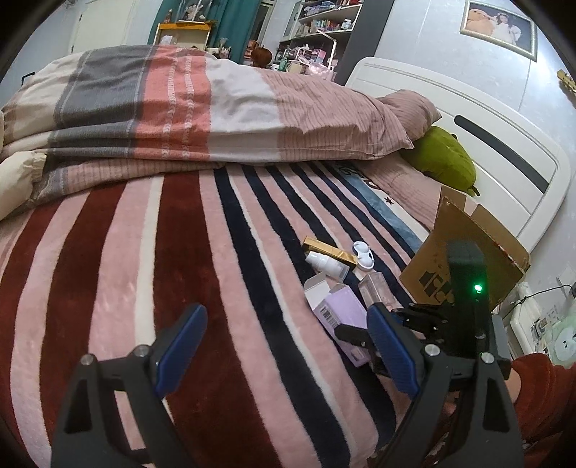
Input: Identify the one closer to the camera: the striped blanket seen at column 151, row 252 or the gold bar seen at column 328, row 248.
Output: The striped blanket
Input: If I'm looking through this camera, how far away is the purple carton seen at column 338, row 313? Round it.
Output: 23 cm
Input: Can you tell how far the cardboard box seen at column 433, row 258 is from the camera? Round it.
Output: 28 cm
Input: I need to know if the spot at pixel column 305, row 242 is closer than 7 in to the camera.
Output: No
